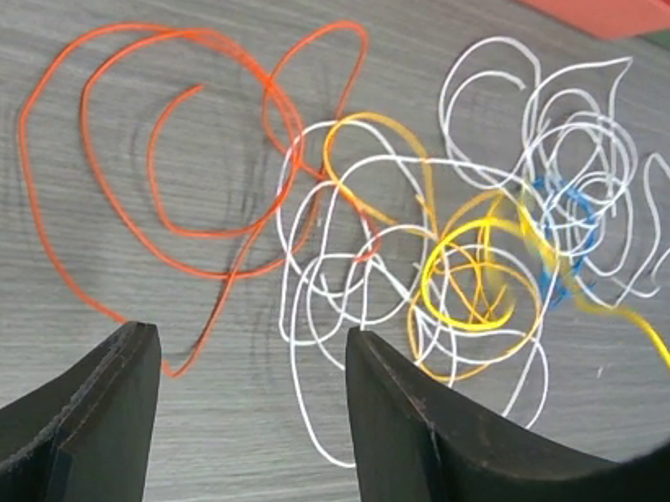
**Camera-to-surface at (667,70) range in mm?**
527 millimetres

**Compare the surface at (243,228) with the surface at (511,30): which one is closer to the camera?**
The surface at (243,228)

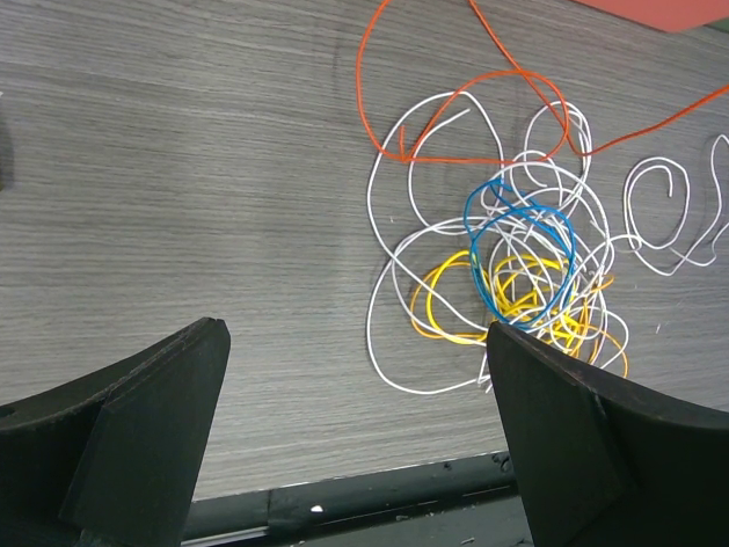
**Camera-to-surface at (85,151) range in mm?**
217 millimetres

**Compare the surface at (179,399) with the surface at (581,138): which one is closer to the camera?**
The surface at (179,399)

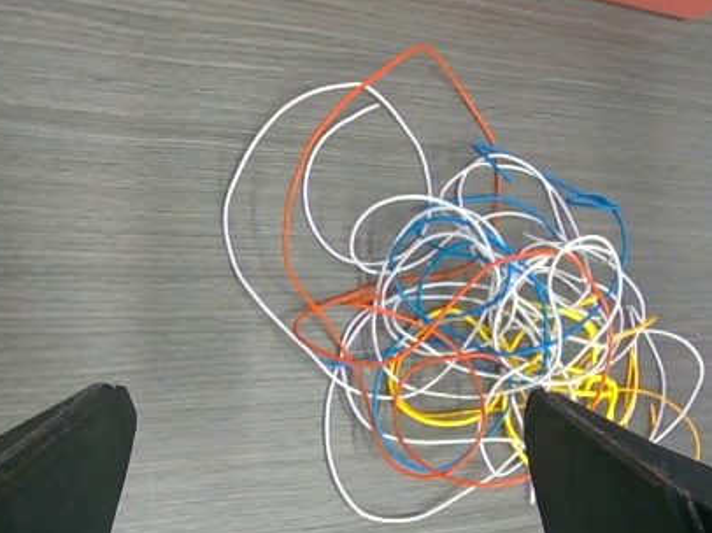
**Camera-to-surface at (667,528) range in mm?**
85 millimetres

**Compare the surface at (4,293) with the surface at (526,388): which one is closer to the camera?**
The surface at (4,293)

